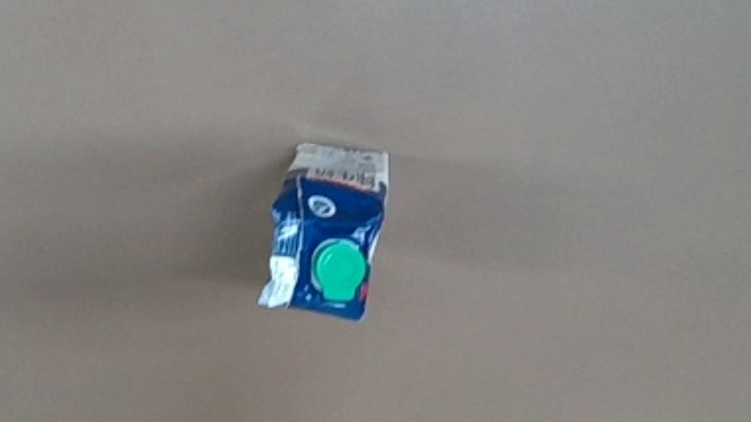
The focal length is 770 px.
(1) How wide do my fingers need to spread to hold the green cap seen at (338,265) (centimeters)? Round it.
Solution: About 3 cm.
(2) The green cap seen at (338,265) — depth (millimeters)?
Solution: About 450 mm.
